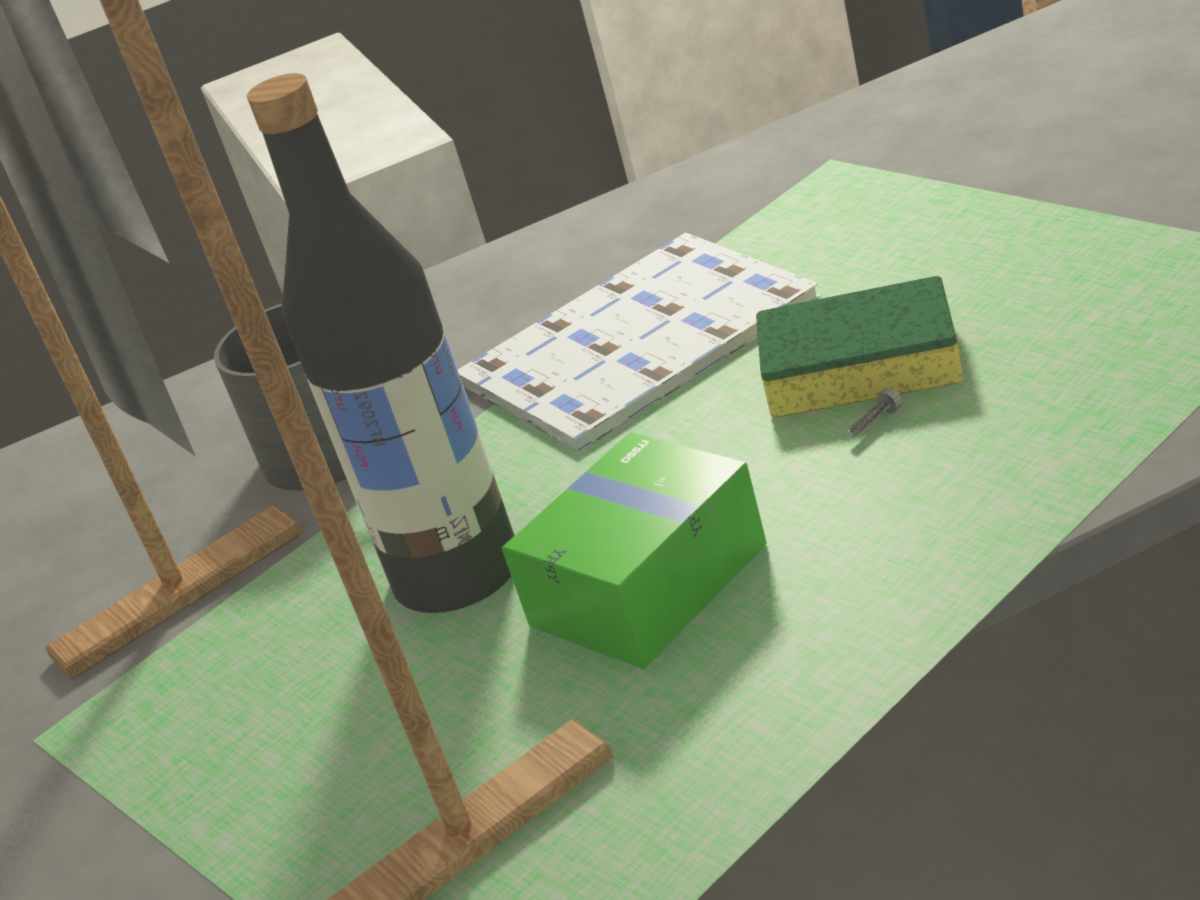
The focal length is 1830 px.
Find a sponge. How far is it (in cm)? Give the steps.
Position in the image: (857, 346)
Edge pixels: (760, 366), (953, 328)
Size in the image = √((953 - 760)² + (366 - 328)²) = 197 px
Physical size ≈ 11.4 cm
Distance = focal length · physical size / size in the image = 1830 · 11.4 / 197 = 105.9 cm
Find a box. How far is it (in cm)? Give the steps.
Position in the image: (636, 547)
Edge pixels: (547, 633), (723, 457)
Size in the image = √((723 - 547)² + (633 - 457)²) = 249 px
Physical size ≈ 13.1 cm
Distance = focal length · physical size / size in the image = 1830 · 13.1 / 249 = 96.3 cm
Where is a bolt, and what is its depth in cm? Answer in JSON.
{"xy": [884, 404], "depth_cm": 105.4}
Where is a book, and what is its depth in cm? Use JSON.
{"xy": [632, 339], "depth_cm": 118.2}
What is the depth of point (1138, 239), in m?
1.150
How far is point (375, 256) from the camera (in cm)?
91.1
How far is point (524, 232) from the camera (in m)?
1.371
